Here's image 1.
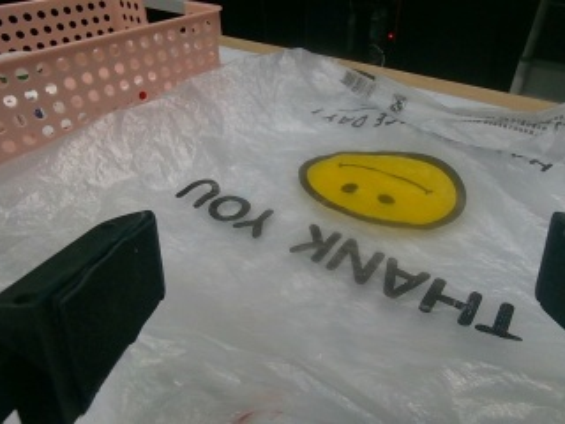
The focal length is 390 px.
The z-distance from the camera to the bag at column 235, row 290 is 20.8 cm.
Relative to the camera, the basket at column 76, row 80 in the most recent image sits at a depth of 32.9 cm.
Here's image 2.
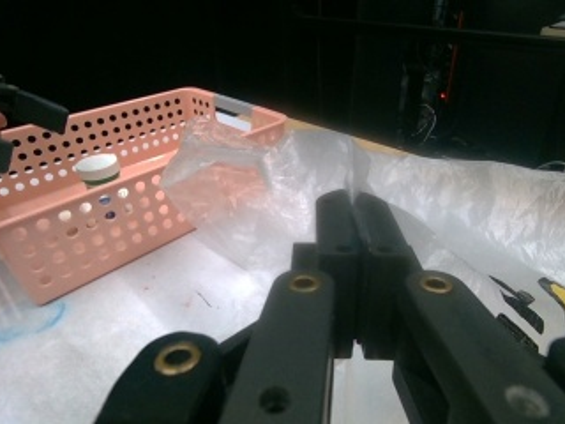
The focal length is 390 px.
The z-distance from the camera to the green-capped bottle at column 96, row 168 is 41.1 cm.
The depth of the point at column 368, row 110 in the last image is 157.6 cm.
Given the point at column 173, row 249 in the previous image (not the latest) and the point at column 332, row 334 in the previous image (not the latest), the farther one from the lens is the point at column 173, row 249 in the previous image (not the latest).
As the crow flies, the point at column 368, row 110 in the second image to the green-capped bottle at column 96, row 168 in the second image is 134.3 cm.
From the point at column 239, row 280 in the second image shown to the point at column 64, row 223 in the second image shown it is 13.8 cm.
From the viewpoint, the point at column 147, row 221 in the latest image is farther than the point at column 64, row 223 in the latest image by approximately 5.0 cm.
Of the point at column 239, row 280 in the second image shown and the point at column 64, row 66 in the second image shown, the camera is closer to the point at column 239, row 280 in the second image shown.
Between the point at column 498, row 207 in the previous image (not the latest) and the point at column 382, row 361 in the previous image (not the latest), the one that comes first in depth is the point at column 382, row 361 in the previous image (not the latest).
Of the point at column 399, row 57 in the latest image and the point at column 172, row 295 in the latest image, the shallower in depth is the point at column 172, row 295 in the latest image.
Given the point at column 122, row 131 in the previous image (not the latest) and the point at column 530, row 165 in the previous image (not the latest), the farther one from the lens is the point at column 122, row 131 in the previous image (not the latest).
